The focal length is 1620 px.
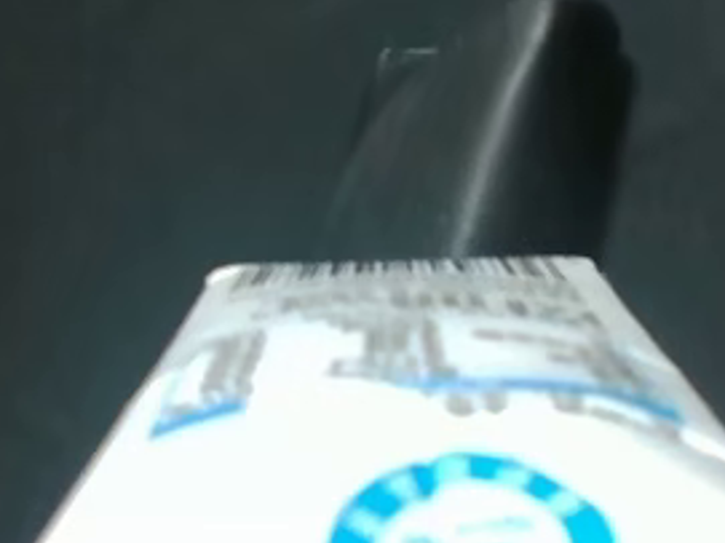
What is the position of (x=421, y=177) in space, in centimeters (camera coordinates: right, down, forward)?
(1.5, -2.3, 40.1)

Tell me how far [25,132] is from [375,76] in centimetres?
12.0

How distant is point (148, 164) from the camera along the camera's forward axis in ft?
1.580

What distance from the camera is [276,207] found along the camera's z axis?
0.458 meters

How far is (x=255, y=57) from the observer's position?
0.479 m

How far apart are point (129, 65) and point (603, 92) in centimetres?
15.6

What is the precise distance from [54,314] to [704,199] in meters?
0.191

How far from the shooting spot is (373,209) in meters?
0.410

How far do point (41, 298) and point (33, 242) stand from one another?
1.9 centimetres

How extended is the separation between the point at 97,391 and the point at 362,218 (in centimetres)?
10.1

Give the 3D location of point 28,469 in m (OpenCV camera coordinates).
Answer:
(-0.094, 0.056, 0.461)

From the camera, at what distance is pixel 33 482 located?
459 millimetres

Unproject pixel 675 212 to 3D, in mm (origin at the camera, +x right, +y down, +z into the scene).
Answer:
(79, -15, 409)

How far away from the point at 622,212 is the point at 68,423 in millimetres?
167

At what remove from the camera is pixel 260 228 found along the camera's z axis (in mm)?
457

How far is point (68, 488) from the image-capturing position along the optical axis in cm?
45.3

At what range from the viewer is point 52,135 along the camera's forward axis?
1.640 ft

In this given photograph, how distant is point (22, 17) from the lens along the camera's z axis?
522 mm
